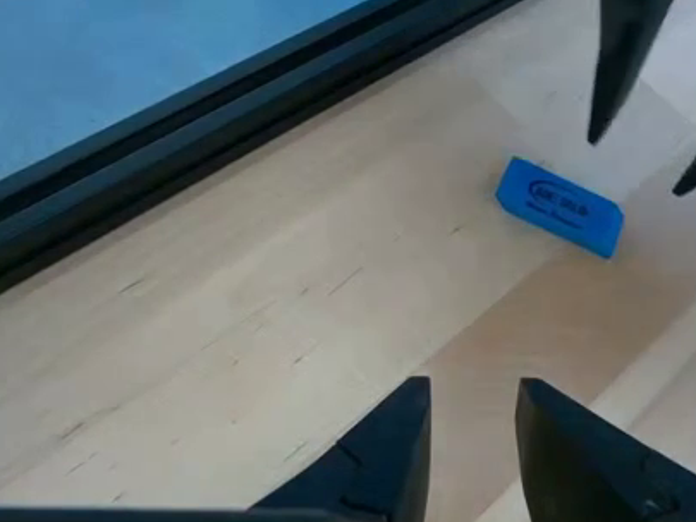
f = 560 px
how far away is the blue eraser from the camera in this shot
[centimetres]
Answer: 20.6 centimetres
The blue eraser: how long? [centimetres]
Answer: 4.9 centimetres
